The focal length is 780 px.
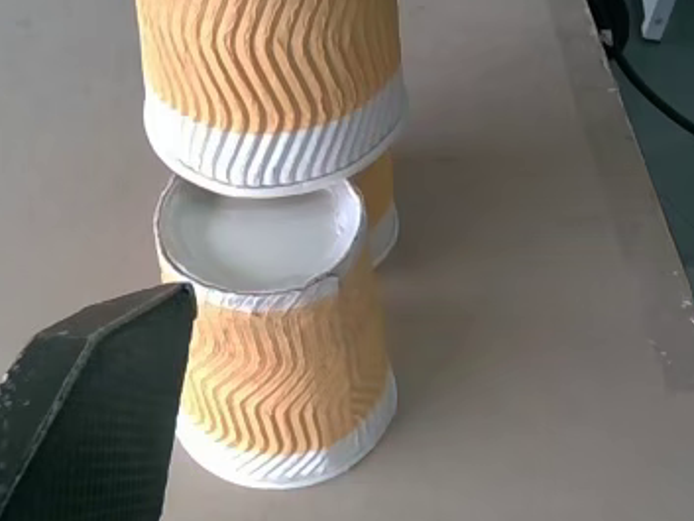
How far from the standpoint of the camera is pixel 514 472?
231 mm

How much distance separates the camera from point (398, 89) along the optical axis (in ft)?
0.628

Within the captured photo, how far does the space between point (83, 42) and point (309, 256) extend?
249 millimetres

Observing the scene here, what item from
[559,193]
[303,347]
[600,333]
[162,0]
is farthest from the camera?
[559,193]

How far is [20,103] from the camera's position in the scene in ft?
1.156

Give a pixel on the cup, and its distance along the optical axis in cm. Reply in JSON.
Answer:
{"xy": [270, 356], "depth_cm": 19.1}

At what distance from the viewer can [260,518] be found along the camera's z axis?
225 millimetres

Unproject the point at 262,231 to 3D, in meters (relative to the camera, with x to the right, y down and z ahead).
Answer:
(-0.020, -0.007, 0.191)

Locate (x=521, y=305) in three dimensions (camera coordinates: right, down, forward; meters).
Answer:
(0.062, 0.016, 0.271)

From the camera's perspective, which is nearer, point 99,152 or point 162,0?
point 162,0

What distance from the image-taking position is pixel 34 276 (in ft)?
0.937

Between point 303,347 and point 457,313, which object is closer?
point 303,347

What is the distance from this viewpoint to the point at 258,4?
156 mm

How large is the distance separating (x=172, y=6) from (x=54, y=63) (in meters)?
0.235

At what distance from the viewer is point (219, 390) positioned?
8.05 inches

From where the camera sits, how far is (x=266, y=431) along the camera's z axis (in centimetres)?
21.3

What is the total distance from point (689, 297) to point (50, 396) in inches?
9.88

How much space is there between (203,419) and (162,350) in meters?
0.135
